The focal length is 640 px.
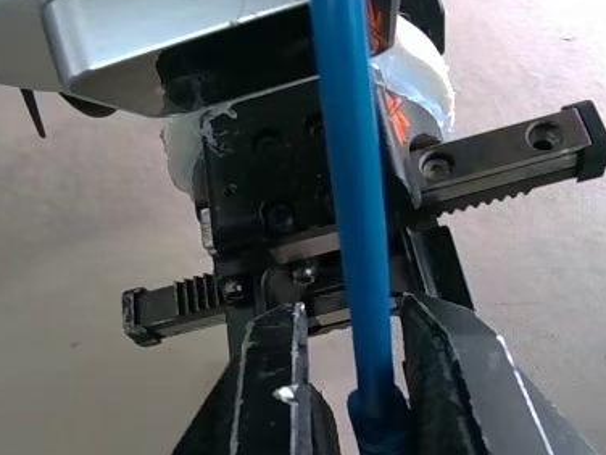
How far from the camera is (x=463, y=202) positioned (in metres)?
0.128

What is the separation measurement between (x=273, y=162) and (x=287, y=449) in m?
0.068

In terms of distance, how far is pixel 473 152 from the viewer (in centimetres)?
12.6

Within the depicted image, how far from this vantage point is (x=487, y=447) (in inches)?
2.39

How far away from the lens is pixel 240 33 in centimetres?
7.9

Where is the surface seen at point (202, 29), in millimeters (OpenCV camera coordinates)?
(-12, -24, 77)

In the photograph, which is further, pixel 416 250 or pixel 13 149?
pixel 13 149

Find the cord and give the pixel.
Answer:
(344, 137)

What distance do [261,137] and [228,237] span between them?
0.066 feet

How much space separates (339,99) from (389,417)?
1.73 inches

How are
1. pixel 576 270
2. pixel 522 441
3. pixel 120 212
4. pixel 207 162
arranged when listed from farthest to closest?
pixel 120 212 > pixel 576 270 > pixel 207 162 > pixel 522 441

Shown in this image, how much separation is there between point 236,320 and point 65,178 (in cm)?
15.3

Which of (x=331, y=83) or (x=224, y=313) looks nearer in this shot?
(x=331, y=83)

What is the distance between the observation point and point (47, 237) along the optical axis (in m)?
0.234

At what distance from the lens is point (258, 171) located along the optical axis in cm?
12.1

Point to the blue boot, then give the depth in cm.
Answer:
(386, 454), 8.6 cm

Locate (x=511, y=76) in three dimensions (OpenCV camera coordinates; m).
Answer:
(0.084, -0.060, 0.258)

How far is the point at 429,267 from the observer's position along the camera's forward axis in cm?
12.6

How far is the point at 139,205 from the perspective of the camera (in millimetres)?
237
